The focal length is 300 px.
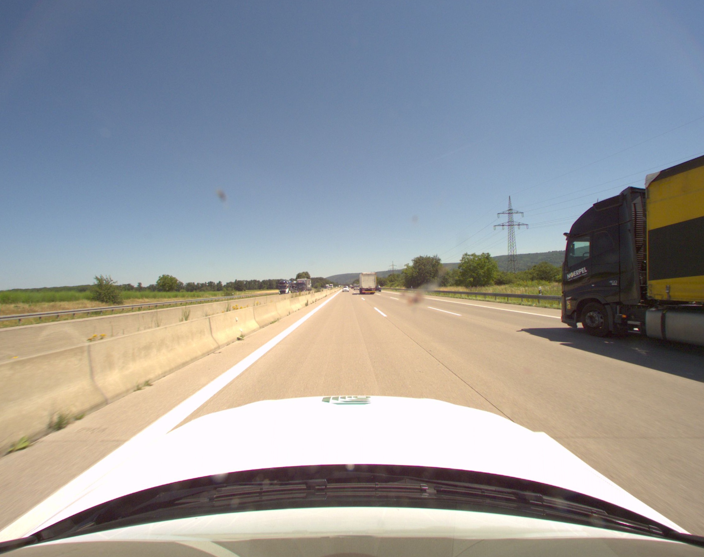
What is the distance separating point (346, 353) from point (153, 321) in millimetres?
5966

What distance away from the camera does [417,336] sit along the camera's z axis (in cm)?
893

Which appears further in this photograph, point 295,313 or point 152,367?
point 295,313

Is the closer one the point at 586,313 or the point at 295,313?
the point at 586,313

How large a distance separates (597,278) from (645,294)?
1.40 metres

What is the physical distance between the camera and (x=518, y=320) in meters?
12.5

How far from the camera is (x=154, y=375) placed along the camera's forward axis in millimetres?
4819

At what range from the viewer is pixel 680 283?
645 centimetres

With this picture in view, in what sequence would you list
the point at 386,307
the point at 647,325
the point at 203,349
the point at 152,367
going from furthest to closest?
the point at 386,307 → the point at 647,325 → the point at 203,349 → the point at 152,367

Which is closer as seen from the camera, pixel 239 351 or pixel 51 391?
pixel 51 391

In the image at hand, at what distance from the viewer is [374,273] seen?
2042 inches

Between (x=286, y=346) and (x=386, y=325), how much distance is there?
4780 mm

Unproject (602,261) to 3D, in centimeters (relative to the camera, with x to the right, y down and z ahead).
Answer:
(682, -46, 840)

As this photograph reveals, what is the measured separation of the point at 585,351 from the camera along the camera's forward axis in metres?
6.73

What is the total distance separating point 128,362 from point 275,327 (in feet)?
22.2

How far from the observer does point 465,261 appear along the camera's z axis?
62.7 metres

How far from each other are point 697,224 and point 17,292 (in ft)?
154

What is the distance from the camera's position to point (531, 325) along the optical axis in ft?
36.6

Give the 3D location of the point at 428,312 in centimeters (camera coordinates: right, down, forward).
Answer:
(429, 188, 1709)

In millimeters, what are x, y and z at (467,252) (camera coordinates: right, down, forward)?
(24032, -5257, 63591)

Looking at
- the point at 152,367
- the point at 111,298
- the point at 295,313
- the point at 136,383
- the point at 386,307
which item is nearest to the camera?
the point at 136,383

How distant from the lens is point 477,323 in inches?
460

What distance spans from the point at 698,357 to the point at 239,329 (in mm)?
10802
